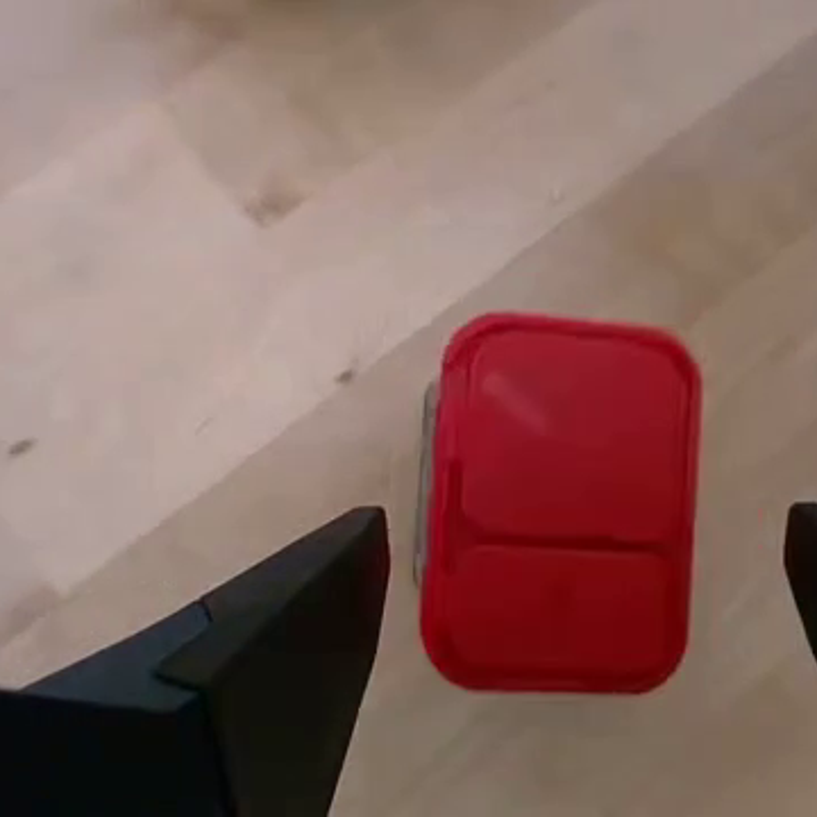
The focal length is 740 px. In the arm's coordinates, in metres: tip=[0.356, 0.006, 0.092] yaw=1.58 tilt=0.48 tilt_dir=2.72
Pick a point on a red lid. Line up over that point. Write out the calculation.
Red lid: pixel (559, 500)
Spot straight below the gripper: (550, 535)
Offset right in the picture ~ 0.002 m
Offset up in the picture ~ 0.006 m
Picture right, in the arm's axes = (cos(yaw), sin(yaw)) = (cos(1.58), sin(1.58)) = (-0.009, 1.000)
Picture up, in the arm's axes = (-sin(yaw), cos(yaw)) = (-1.000, -0.009)
Move = offset right * picture right + offset up * picture up = 0.002 * (-0.009, 1.000) + 0.006 * (-1.000, -0.009) = (-0.006, 0.002) m
Target = tip + move = (0.356, 0.006) + (-0.006, 0.002) = (0.350, 0.008) m
Length of the move = sqrt((-0.006)**2 + 0.002**2) = 0.006 m
Lined up before moving (within 0.02 m)? 0.006 < 0.02, so yes
